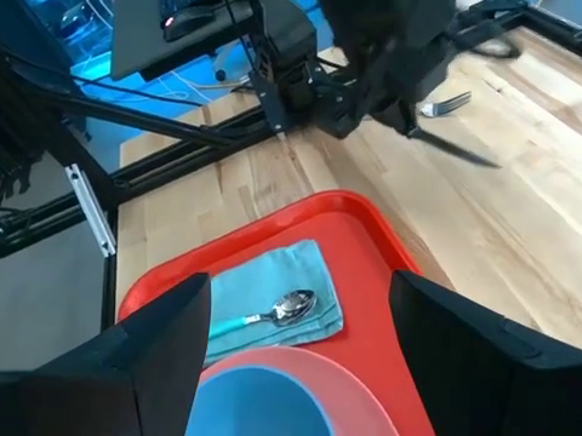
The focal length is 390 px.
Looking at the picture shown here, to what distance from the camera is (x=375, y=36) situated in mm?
383

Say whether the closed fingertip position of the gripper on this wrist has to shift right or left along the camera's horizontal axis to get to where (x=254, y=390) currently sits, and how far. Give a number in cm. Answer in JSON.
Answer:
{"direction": "left", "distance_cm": 3.7}

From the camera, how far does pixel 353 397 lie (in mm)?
362

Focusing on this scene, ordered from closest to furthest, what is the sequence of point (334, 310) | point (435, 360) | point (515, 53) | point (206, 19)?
point (435, 360), point (334, 310), point (515, 53), point (206, 19)

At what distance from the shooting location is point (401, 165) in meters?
0.542

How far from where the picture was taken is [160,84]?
92.9 cm

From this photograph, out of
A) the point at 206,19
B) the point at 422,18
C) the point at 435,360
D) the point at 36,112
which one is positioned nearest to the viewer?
the point at 435,360

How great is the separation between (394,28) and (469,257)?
0.248 metres

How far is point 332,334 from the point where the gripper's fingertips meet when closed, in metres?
0.325

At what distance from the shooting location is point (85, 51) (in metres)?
3.327

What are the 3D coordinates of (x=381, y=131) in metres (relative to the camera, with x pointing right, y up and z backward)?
(0.133, 0.129, -0.596)

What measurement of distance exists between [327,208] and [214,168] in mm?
234

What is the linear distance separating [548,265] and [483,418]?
15.89 inches

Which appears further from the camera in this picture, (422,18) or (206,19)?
(206,19)

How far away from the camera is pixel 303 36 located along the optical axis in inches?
21.54

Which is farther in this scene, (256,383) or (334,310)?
(334,310)

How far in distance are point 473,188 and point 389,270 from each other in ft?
0.492

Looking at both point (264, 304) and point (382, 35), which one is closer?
point (382, 35)

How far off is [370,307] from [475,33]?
503 mm

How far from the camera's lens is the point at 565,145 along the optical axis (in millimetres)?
488

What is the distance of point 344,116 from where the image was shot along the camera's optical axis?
0.429 metres

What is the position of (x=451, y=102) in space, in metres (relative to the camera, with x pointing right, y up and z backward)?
(0.229, 0.166, -0.580)

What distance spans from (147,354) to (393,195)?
0.483m

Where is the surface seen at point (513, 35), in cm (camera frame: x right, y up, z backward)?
(35.0, 28.8, -64.2)

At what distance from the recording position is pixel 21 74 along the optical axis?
477 millimetres

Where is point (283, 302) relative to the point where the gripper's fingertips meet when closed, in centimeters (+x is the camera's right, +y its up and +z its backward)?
(-1.2, -7.7, -33.8)

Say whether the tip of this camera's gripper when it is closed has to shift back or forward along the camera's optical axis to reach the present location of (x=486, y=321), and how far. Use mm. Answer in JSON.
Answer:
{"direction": "back", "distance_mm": 33}
